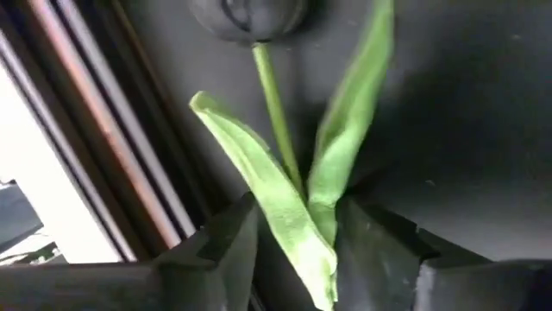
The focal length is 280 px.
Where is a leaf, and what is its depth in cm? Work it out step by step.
Position in the image: (349, 115)
Edges: (328, 112), (369, 125)
Size in pixels = sqrt((369 - 328)**2 + (125 - 112)**2) = 43 px
Real size ~ 1.3 cm
Depth = focal length * real size / size in pixels = 280 * 1.3 / 43 = 8.5 cm
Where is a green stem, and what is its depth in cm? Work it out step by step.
Position in the image: (261, 56)
Edges: (258, 43), (295, 186)
Size in pixels = sqrt((295 - 258)**2 + (186 - 43)**2) = 148 px
Real size ~ 4.8 cm
Depth = focal length * real size / size in pixels = 280 * 4.8 / 148 = 9.1 cm
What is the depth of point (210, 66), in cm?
10.6
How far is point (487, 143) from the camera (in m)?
0.078
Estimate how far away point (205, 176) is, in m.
0.125
